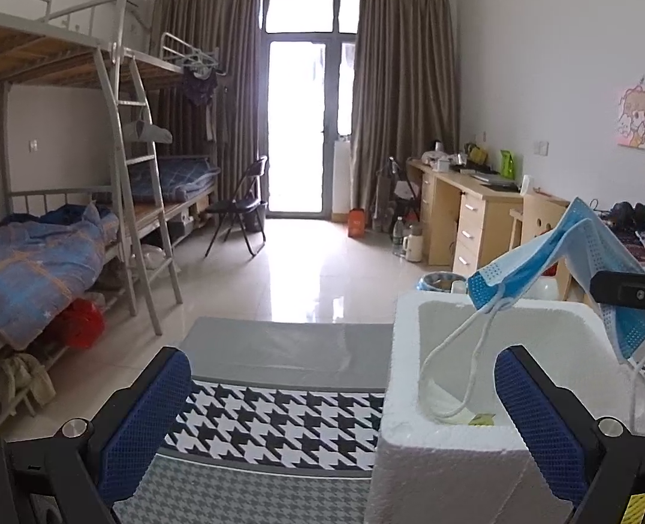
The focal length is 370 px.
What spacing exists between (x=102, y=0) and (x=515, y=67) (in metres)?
2.810

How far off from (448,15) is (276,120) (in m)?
2.239

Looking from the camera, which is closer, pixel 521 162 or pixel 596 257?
pixel 596 257

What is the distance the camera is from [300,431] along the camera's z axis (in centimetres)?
35.8

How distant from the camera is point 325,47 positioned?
3.483 meters

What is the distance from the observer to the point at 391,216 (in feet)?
10.998

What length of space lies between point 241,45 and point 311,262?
2.391 metres

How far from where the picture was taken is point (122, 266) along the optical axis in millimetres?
1873

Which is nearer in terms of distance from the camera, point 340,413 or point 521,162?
point 340,413

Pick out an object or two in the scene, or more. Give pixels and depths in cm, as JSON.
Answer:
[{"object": "mask", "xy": [543, 261], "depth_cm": 16.6}, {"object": "box", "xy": [458, 470], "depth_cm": 14.8}]

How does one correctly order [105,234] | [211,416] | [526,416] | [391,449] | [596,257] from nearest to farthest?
1. [526,416]
2. [391,449]
3. [596,257]
4. [211,416]
5. [105,234]

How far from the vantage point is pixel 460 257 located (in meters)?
2.161

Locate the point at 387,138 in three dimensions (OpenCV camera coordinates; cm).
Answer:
(66.4, -126.5, 361.7)

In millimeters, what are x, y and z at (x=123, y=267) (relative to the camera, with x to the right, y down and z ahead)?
(-1128, 45, 1877)

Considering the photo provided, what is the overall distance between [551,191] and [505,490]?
90.61 inches

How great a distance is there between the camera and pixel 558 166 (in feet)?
6.043

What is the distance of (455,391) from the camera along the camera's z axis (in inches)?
12.08

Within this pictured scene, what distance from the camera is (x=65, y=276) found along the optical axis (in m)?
1.093
